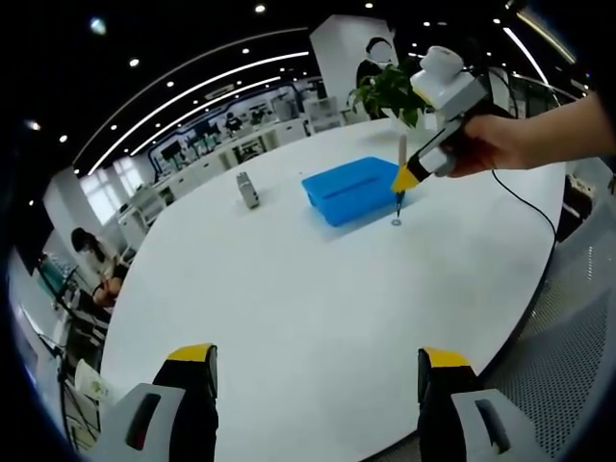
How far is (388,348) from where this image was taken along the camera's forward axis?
167 mm

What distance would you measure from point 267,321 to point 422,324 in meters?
0.17

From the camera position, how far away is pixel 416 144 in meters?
0.55

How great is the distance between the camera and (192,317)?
9.96 inches

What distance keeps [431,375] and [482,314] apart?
0.15 metres

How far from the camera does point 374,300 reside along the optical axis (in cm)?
21.0

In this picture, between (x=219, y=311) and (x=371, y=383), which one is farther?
(x=219, y=311)

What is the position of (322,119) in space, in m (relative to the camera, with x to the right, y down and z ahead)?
(0.041, -1.727, 2.289)

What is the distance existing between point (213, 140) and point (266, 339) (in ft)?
18.21

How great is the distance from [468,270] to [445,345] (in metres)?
0.10

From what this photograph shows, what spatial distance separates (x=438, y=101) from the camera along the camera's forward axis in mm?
133

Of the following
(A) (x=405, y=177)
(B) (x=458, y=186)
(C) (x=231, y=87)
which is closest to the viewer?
(A) (x=405, y=177)

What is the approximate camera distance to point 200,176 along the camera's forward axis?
2.09 m

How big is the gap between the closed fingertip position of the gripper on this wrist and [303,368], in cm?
8.3

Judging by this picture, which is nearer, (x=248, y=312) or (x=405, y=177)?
(x=405, y=177)

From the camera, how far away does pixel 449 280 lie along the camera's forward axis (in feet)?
0.65

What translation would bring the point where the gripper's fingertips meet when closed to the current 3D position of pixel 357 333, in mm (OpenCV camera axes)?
(34, 24, 73)

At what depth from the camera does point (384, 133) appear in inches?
29.00

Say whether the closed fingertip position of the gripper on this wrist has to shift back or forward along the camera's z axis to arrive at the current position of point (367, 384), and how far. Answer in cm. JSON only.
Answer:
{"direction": "forward", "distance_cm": 3.2}

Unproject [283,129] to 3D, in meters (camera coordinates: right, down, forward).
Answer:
(-0.463, -1.538, 2.226)

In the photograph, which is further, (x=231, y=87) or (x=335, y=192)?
(x=231, y=87)

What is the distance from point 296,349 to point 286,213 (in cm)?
27.5

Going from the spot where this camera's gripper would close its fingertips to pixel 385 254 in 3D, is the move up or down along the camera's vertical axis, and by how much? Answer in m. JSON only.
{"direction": "up", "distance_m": 0.053}

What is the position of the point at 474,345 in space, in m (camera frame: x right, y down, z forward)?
(0.148, 0.091, 0.138)

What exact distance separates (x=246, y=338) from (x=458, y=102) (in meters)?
0.34

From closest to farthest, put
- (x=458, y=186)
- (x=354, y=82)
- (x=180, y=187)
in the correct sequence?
1. (x=458, y=186)
2. (x=180, y=187)
3. (x=354, y=82)

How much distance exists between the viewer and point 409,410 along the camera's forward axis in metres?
0.12
